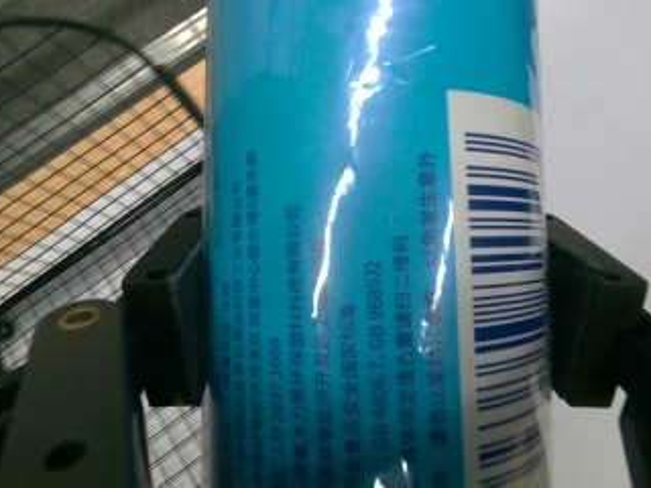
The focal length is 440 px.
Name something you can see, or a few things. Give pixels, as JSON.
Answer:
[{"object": "basket", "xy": [15, 204]}, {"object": "can", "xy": [363, 245]}]

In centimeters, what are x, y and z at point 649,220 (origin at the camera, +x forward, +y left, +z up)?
(26.1, -19.7, 1.4)

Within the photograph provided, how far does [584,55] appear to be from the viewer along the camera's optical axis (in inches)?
11.48

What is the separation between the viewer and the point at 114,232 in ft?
0.97

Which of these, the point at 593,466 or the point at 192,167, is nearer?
the point at 593,466

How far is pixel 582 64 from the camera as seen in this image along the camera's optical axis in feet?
0.95

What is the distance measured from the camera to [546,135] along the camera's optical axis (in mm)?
281

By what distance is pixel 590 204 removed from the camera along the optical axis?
267mm

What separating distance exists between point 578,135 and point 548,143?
0.067 ft

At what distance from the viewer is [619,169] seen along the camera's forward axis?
0.27 metres

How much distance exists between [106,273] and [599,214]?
1.030 ft

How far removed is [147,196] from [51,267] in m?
0.08

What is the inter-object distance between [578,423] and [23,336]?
0.34 meters

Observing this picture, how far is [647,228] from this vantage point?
0.26 metres

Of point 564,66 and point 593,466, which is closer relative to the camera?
point 593,466

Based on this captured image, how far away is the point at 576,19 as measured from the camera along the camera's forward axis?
0.30 meters

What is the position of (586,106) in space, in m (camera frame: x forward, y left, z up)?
(0.283, -0.171, 0.090)
